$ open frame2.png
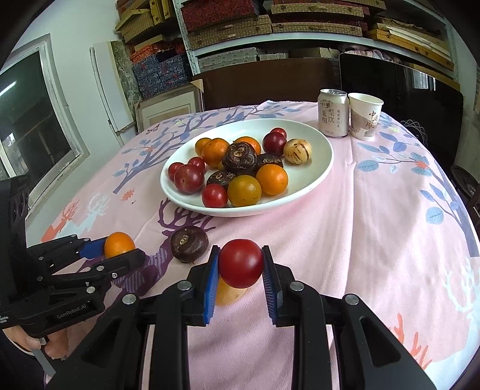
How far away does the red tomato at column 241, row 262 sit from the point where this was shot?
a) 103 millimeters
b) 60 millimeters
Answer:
a
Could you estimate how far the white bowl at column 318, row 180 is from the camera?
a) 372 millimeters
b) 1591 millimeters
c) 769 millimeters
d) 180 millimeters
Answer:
d
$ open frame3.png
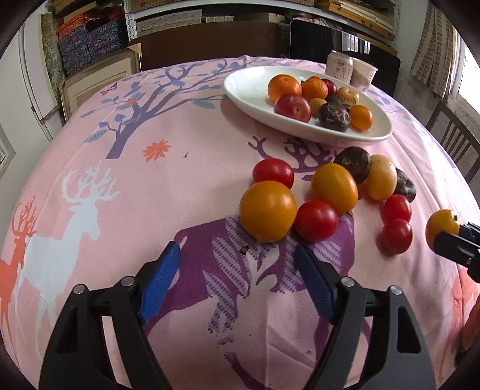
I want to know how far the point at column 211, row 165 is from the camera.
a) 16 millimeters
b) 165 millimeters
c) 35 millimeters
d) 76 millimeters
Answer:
b
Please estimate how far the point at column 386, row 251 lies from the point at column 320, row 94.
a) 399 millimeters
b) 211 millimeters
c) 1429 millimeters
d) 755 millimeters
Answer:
b
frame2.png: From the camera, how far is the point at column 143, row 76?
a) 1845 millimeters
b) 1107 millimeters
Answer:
b
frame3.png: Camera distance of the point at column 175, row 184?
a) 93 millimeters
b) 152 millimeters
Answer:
b
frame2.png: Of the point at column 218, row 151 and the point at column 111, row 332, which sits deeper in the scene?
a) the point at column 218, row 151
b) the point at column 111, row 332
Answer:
a
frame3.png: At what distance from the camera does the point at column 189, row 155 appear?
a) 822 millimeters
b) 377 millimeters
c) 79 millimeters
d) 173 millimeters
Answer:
d
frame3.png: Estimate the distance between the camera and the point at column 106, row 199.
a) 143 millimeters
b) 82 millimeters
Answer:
a
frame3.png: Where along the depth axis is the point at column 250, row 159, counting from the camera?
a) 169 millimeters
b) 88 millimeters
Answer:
a
